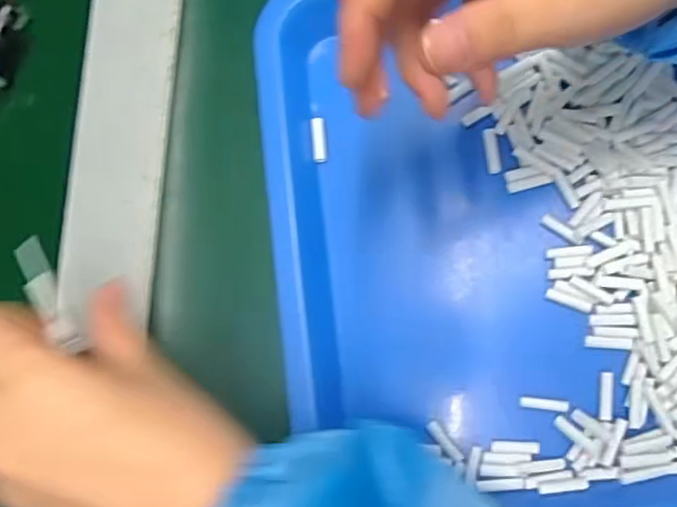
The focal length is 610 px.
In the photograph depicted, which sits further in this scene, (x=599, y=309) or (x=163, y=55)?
(x=163, y=55)

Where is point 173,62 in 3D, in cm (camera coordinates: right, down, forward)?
(-8.7, -10.3, 35.0)

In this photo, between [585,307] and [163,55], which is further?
[163,55]

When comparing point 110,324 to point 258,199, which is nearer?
point 110,324

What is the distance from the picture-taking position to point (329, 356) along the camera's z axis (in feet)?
0.990

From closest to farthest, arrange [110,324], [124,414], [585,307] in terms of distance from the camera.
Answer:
[124,414] → [110,324] → [585,307]

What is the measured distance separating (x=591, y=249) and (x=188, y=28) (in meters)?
0.248

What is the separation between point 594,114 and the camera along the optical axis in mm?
298

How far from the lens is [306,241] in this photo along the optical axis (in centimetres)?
31.4

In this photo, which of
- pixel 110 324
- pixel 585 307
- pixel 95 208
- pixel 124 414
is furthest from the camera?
pixel 95 208

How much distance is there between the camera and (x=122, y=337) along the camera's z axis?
249 mm

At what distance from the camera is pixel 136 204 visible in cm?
33.4

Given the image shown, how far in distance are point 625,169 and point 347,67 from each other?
159 millimetres

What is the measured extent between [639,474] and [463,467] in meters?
0.080

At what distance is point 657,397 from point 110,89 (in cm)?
30.9

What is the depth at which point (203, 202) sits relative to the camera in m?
0.338

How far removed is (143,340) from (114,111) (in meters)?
0.141

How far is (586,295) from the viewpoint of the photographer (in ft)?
0.928

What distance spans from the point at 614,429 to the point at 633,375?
0.090 ft

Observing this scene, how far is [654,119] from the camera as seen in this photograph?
0.291 m

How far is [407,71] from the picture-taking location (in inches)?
9.32

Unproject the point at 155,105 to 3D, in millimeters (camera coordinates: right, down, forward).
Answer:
(-96, -78, 343)

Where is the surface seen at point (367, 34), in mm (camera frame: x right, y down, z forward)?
(10, -71, 202)
